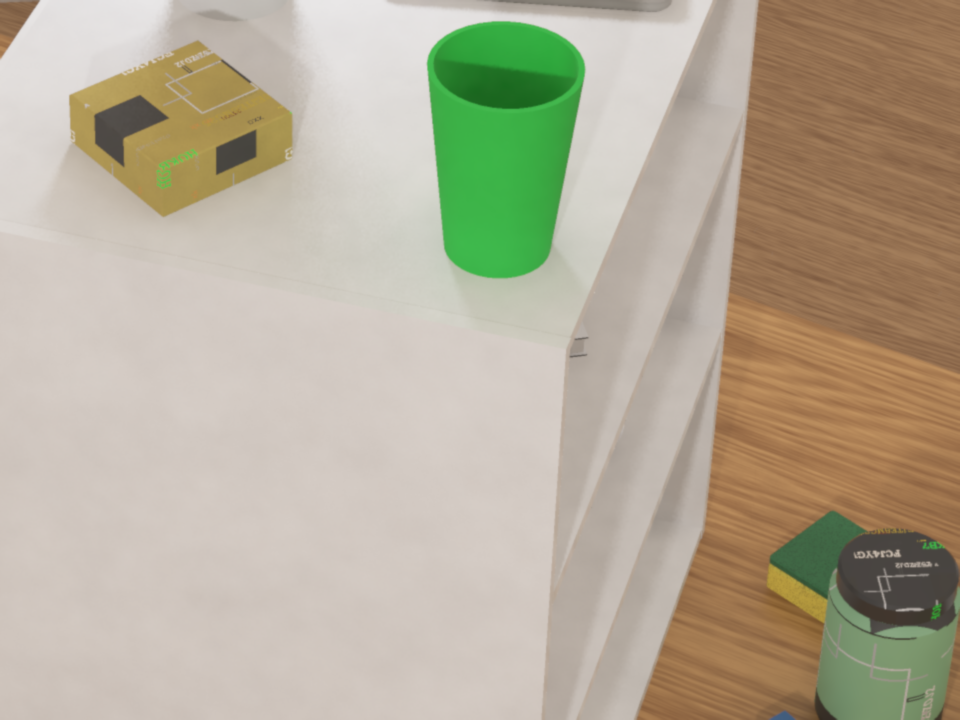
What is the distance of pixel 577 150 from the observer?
1798 millimetres

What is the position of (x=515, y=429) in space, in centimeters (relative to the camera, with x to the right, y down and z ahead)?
(1.6, 3.2, 171.9)

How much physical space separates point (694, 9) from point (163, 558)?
388 millimetres

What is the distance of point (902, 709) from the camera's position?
2.15 meters

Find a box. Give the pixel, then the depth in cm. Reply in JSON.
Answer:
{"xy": [180, 127], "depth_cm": 175.2}

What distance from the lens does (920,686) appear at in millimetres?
2139

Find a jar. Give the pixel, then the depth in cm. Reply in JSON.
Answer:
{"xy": [888, 629], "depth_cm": 211.0}

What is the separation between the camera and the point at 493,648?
181.1cm

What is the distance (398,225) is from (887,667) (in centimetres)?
52.3

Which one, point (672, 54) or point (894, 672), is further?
point (894, 672)

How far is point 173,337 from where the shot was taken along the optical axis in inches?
68.61

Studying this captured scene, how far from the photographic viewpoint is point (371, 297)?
1.70 meters

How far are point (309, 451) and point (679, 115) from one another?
426 mm

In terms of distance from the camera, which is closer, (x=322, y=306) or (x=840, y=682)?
(x=322, y=306)

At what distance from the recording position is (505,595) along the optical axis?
1.79 metres

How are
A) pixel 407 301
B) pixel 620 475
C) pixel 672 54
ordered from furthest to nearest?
pixel 620 475 → pixel 672 54 → pixel 407 301

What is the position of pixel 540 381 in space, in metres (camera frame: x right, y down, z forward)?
(0.028, 0.010, 1.697)

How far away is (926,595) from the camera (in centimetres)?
210.8

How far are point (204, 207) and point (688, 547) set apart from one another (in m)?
0.63
